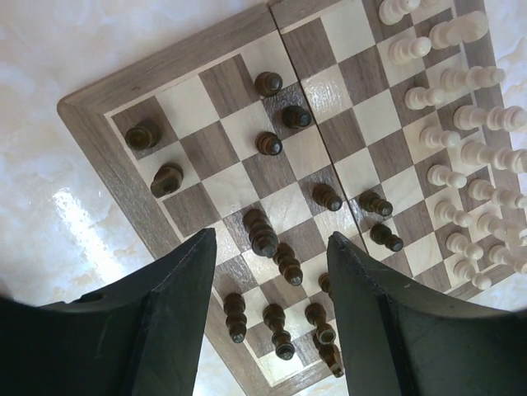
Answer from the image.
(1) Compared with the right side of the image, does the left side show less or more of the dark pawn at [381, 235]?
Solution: less
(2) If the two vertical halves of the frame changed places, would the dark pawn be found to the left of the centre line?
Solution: yes
